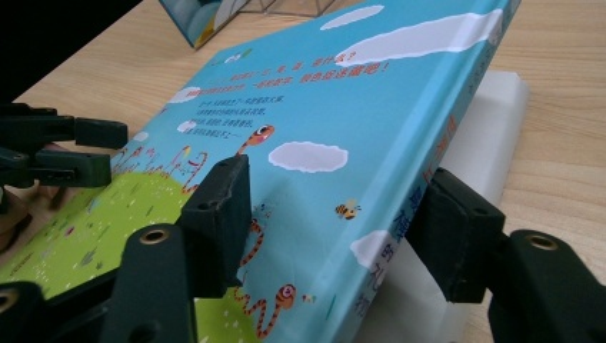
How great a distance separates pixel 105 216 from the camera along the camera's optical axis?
20.3cm

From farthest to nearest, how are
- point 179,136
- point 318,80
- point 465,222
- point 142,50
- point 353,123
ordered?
point 142,50
point 179,136
point 318,80
point 353,123
point 465,222

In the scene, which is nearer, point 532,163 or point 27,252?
point 532,163

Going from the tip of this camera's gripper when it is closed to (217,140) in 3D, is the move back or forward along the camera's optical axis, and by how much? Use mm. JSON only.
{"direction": "forward", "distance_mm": 67}

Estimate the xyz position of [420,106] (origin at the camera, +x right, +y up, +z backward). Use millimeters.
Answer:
(36, 20, -94)

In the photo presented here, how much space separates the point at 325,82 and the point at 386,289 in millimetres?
100

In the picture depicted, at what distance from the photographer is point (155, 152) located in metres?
0.224

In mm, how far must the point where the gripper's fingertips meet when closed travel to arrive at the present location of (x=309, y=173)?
14

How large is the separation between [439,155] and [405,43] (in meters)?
0.065

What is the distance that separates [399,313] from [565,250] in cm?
6.5

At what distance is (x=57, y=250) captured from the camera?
208 millimetres

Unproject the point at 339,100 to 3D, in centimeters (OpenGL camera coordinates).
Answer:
(1.6, 3.0, -13.0)

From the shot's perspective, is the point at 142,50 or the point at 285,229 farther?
the point at 142,50

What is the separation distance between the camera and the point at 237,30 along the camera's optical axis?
14.15 inches

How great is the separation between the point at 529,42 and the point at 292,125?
0.205m

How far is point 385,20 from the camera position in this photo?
16.6 centimetres

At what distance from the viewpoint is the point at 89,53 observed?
1.480 feet

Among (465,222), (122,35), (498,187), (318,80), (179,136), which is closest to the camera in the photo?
(465,222)

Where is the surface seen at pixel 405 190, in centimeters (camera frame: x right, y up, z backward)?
(2.7, -0.5, -8.1)

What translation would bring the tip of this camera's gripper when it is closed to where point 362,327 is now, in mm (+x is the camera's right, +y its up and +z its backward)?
(14, -51, -5)

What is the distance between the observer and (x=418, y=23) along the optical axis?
0.138m

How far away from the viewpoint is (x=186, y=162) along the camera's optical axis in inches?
7.29

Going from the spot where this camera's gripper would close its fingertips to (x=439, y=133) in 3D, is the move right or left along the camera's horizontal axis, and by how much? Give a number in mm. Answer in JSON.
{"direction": "right", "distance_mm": 30}

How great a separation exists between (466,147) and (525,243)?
0.090m

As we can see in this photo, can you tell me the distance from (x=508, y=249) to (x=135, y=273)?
0.257ft

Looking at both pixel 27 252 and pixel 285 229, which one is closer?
pixel 285 229

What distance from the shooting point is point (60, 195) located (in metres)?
0.273
